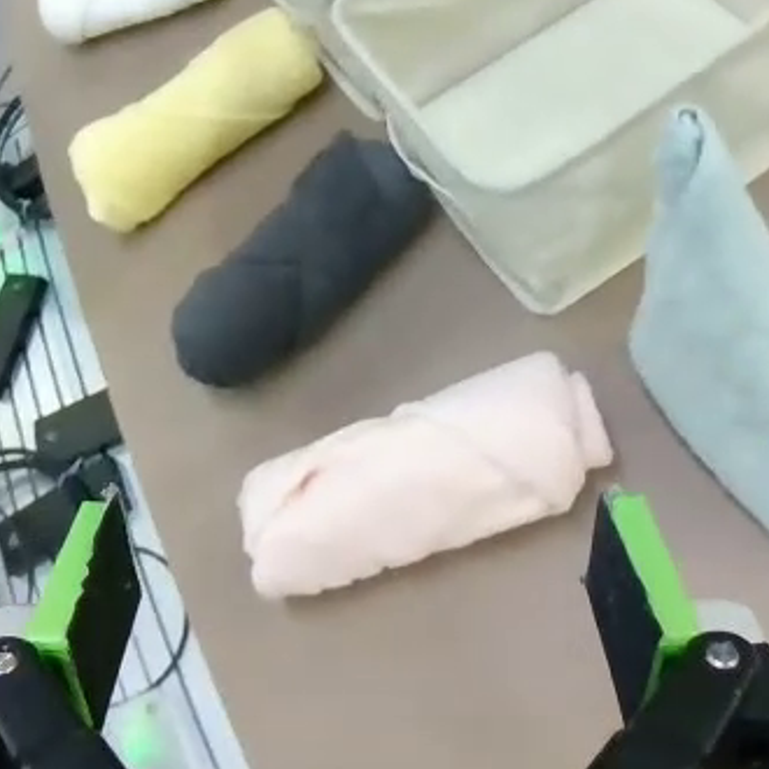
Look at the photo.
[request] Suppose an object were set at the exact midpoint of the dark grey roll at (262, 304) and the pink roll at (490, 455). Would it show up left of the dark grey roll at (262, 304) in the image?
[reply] No.
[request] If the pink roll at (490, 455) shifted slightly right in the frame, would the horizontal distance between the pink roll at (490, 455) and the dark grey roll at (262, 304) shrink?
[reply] No.
